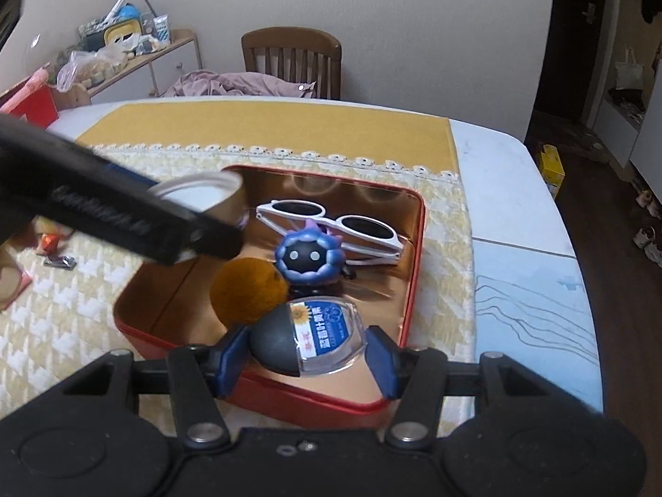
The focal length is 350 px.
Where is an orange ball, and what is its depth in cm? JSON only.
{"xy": [247, 290], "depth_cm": 21.9}
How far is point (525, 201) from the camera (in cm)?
35.7
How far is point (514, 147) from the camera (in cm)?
44.8
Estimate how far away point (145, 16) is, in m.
0.974
